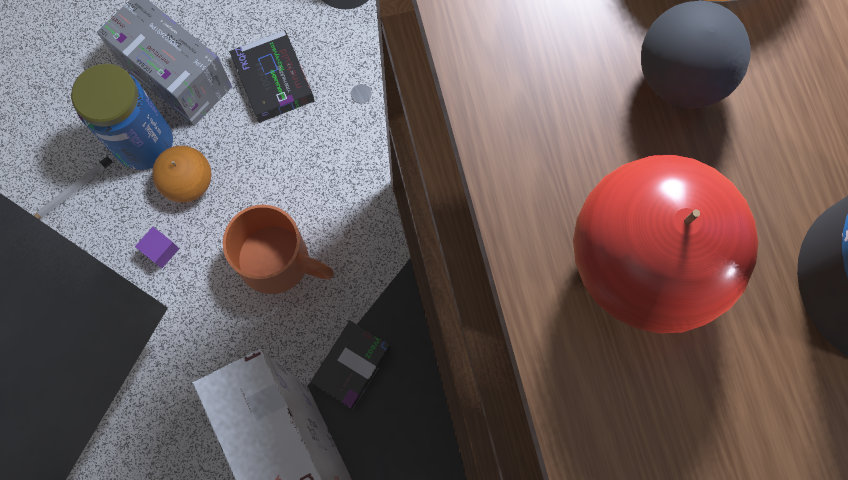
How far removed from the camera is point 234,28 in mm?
1031

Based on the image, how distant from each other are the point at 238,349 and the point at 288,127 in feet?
0.83

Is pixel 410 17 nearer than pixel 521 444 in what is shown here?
No

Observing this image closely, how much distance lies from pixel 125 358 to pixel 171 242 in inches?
6.10

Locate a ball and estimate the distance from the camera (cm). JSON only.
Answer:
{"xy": [695, 54], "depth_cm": 34.7}

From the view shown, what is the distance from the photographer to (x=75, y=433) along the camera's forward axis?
2.607 feet

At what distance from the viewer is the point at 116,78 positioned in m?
0.86

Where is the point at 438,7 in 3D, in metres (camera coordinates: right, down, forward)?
(0.006, -0.104, 0.397)

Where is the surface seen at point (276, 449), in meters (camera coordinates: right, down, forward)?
(-0.103, 0.146, 0.620)

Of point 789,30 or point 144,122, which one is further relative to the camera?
point 144,122

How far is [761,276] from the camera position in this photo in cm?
36.6

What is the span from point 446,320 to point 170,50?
43.8 centimetres

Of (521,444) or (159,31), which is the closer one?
(521,444)

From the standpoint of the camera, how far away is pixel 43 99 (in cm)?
100.6

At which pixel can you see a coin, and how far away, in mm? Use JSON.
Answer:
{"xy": [361, 93], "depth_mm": 1010}

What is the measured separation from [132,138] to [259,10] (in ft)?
0.78

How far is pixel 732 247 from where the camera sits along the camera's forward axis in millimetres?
309

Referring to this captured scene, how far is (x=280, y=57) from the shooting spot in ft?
3.27

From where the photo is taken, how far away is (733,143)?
0.38 meters
